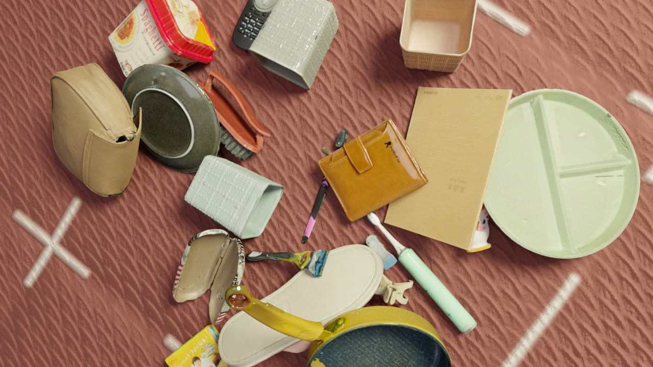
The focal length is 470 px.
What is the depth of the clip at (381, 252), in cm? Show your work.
Edge pixels: (369, 235), (392, 266)
True size across the view ≈ 5.8 cm
Size in the image = √((392 - 369)² + (266 - 235)²) = 39 px
Depth = focal length × true size / size in the image = 470 × 5.8 / 39 = 69.9 cm
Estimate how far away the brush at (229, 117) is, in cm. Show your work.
Edge pixels: (206, 79), (258, 153)
True size across the view ≈ 14.0 cm
Size in the image = √((258 - 206)² + (153 - 79)²) = 90 px
Depth = focal length × true size / size in the image = 470 × 14.0 / 90 = 73.1 cm
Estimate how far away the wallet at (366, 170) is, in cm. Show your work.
Edge pixels: (334, 193), (410, 150)
True size across the view ≈ 12.5 cm
Size in the image = √((410 - 334)² + (193 - 150)²) = 87 px
Depth = focal length × true size / size in the image = 470 × 12.5 / 87 = 67.5 cm
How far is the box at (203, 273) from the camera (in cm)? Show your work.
Edge pixels: (214, 229), (181, 302)
True size across the view ≈ 11.9 cm
Size in the image = √((214 - 181)² + (302 - 229)²) = 80 px
Depth = focal length × true size / size in the image = 470 × 11.9 / 80 = 69.9 cm
